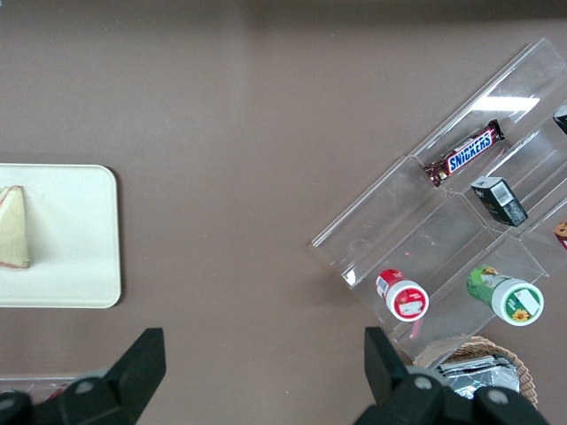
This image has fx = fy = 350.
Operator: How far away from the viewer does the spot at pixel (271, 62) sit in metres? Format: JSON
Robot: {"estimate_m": 0.585}
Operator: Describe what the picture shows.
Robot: A robot's black gripper fingers are over a grayish-brown surface with a sandwich-like wedge on a white tray at left and a clear tiered stand at right holding a candy bar, a small dark box and two small round containers, with a wicker basket holding a silver packet below.
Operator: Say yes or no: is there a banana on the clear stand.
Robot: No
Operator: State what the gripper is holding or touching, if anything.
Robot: Nothing
